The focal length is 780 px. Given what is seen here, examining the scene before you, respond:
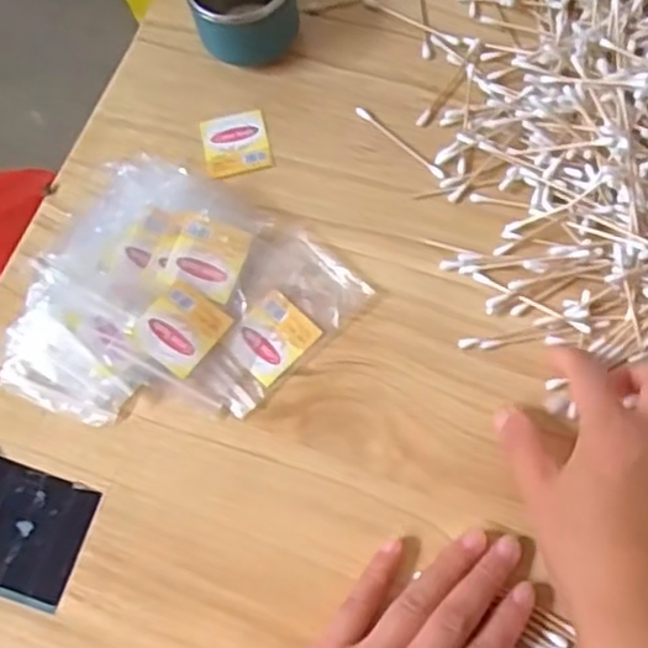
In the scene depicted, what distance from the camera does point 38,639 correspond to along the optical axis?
15.62 inches

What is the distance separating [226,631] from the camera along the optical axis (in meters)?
0.386

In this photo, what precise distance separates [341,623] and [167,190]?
0.820 ft

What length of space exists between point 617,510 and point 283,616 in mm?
166

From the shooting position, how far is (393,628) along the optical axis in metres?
0.359

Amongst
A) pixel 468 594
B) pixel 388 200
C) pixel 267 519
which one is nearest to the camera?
pixel 468 594

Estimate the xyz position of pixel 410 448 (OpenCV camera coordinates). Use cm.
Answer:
(4.5, 6.5, 40.7)

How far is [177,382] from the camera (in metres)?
0.422

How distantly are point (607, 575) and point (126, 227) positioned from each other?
1.004 feet

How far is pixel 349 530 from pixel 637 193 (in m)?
0.235

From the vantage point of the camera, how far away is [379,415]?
41.5 centimetres

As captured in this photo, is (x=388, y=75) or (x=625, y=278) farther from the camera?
(x=388, y=75)

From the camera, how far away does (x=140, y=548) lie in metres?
0.408

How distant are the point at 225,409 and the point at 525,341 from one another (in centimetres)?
16.6

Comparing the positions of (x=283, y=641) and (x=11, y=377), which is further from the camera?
(x=11, y=377)

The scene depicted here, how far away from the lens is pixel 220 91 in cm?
49.8

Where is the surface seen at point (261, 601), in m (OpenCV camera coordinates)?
(-0.030, 0.134, 0.387)

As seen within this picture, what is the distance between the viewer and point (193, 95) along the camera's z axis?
499 mm

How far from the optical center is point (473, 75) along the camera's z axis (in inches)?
18.67

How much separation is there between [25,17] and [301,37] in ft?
3.013

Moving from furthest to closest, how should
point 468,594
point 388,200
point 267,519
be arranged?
1. point 388,200
2. point 267,519
3. point 468,594

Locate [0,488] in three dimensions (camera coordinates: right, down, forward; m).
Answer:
(-0.166, 0.084, 0.423)

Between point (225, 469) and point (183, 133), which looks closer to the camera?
point (225, 469)
